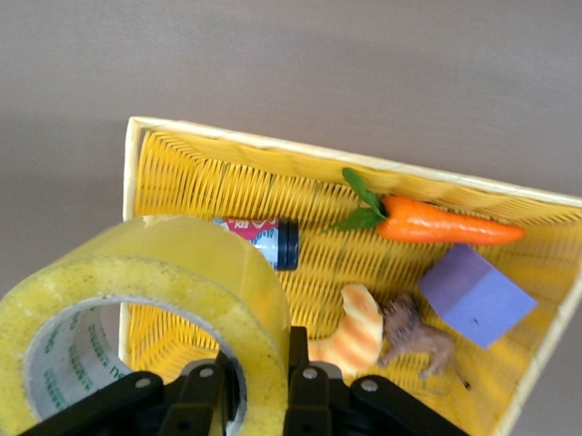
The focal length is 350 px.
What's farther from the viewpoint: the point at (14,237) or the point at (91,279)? point at (14,237)
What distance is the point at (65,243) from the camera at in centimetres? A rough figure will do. 36
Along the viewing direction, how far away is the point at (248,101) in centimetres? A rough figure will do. 31
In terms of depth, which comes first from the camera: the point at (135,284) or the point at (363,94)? point at (135,284)
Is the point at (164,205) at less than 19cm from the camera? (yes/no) No.
